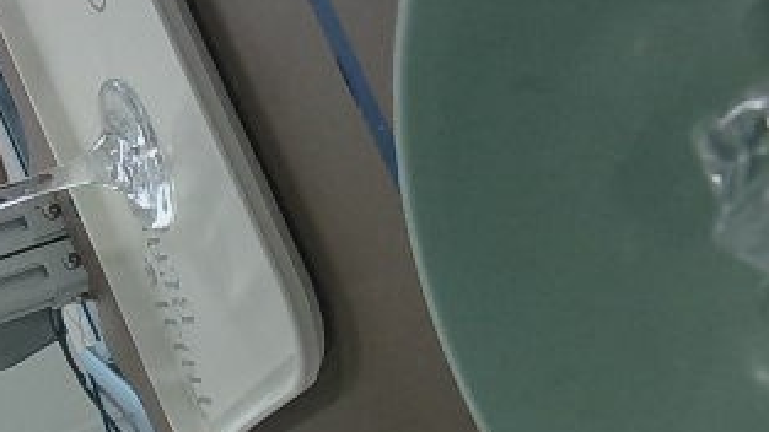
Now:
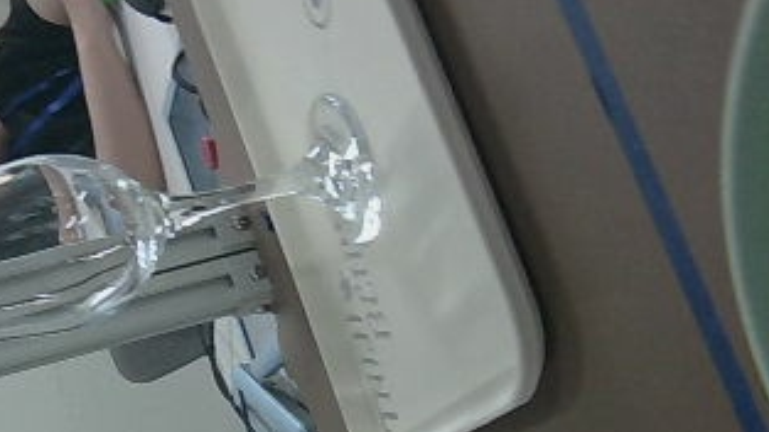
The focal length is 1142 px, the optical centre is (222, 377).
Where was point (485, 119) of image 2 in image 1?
[251, 103]
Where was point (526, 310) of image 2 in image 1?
[303, 295]
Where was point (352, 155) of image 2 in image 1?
[139, 141]
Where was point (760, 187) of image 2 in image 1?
[436, 183]
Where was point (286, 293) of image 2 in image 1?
[98, 281]
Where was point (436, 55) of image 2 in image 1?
[200, 39]
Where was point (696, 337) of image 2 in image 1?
hidden
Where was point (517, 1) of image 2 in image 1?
out of view
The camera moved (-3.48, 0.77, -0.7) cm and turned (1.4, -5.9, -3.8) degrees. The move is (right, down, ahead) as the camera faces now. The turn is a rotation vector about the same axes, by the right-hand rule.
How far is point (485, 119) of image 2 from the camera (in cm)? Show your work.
Same point in image 1: (251, 103)
Lens distortion: small
With the camera's turn undone = (251, 103) rotated by (-1.4, 5.9, 3.8) degrees = (386, 137)
Disparity in x = 386 - 485 = -99 px
Pixels from centre = 386 - 222 = 164 px
Depth = (focal length · move right - pixels from centre · move ahead) / disparity = (1142 · (-3.48) - 164 · (-0.7)) / (-99) = (-3974.16 - (-114.8)) / (-99) = -3859.36 / (-99) = 39.0 cm
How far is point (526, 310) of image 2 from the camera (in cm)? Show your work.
Same point in image 1: (303, 295)
Lens distortion: small
With the camera's turn undone = (303, 295) rotated by (-1.4, 5.9, 3.8) degrees = (427, 332)
Disparity in x = 427 - 526 = -99 px
Pixels from centre = 427 - 222 = 205 px
Depth = (focal length · move right - pixels from centre · move ahead) / disparity = (1142 · (-3.48) - 205 · (-0.7)) / (-99) = (-3974.16 - (-143.5)) / (-99) = -3830.66 / (-99) = 38.7 cm
